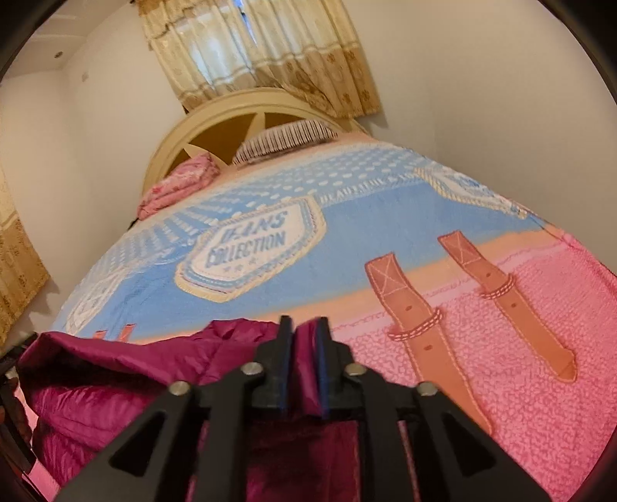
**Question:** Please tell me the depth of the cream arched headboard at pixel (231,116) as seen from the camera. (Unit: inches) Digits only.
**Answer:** 52.1

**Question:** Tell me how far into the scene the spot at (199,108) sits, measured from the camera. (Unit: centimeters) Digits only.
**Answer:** 126.4

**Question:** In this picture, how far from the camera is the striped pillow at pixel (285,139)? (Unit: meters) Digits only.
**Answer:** 1.204

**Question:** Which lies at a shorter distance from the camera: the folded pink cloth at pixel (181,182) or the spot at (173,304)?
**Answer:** spot at (173,304)

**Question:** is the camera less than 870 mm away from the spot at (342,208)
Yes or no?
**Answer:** Yes

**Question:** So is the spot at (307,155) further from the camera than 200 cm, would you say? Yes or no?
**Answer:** No

